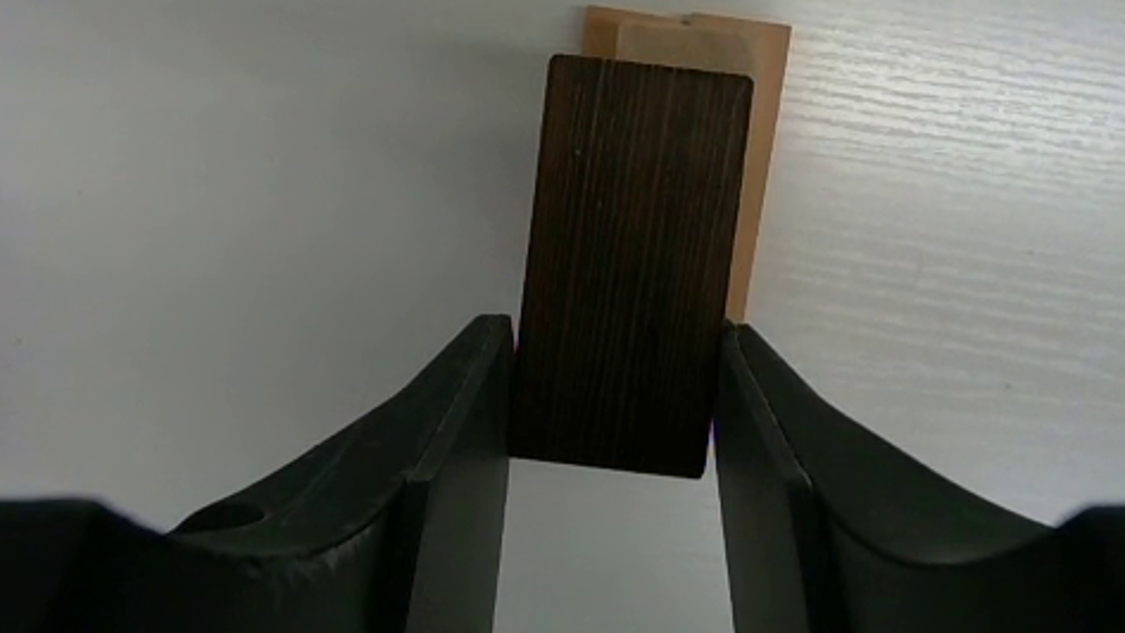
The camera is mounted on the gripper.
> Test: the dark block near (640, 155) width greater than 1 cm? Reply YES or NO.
YES.
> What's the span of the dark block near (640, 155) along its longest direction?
Around 5.8 cm long.
